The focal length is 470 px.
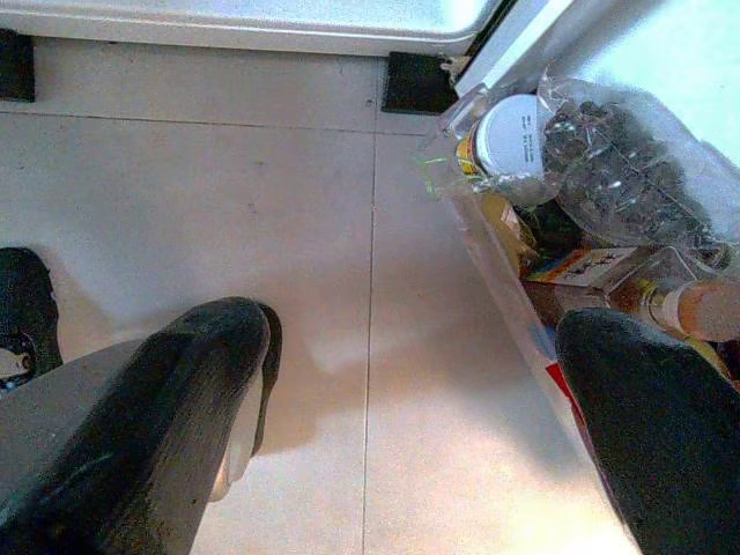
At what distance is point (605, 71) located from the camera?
32.8 cm

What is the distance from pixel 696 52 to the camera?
10.54 inches

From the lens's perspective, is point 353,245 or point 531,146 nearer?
point 531,146

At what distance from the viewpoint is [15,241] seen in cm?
57.8

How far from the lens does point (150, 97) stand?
0.58 meters

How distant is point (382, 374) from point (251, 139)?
0.35 meters

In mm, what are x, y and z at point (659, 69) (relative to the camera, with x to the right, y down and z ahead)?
(181, -127, 293)

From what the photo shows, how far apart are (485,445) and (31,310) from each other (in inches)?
22.80

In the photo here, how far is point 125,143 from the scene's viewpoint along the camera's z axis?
582 mm

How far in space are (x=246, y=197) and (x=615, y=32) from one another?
1.444ft

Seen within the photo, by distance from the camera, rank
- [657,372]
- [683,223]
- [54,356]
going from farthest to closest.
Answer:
[54,356] → [683,223] → [657,372]

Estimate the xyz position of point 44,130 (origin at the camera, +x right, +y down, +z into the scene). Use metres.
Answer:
(-0.400, -0.175, 0.572)

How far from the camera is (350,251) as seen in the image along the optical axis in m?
0.62

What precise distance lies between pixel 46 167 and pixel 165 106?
0.536ft

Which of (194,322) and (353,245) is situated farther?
(353,245)

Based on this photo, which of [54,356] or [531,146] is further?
[54,356]

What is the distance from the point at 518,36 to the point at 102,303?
1.813 feet

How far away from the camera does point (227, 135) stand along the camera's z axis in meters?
0.59

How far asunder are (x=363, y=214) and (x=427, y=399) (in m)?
0.26

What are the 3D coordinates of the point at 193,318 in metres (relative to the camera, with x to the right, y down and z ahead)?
(-0.032, 0.008, 0.084)

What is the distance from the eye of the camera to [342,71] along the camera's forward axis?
597 mm

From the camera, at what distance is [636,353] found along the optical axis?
0.07 m

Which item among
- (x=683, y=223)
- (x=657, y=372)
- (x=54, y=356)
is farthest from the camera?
(x=54, y=356)
